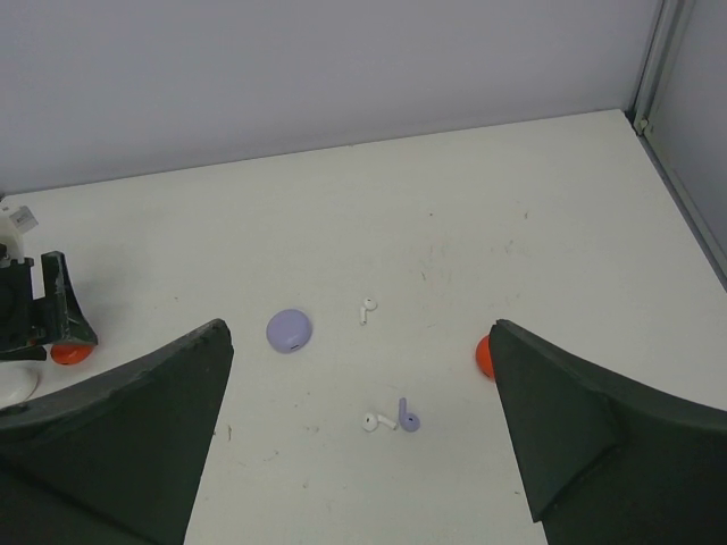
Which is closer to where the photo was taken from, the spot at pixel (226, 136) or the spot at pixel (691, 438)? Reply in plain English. Weighing the spot at pixel (226, 136) against the spot at pixel (691, 438) for camera distance, the nearer is the spot at pixel (691, 438).
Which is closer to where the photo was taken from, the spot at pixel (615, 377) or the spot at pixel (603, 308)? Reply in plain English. Weighing the spot at pixel (615, 377) against the spot at pixel (603, 308) for camera distance, the nearer is the spot at pixel (615, 377).
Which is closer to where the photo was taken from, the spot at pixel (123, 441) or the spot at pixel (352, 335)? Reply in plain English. Weighing the spot at pixel (123, 441) against the spot at pixel (352, 335) for camera distance, the nearer is the spot at pixel (123, 441).
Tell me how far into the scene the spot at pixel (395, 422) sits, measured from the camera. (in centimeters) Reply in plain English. The distance from the camera to the spot at pixel (395, 422) is 40.8 centimetres.
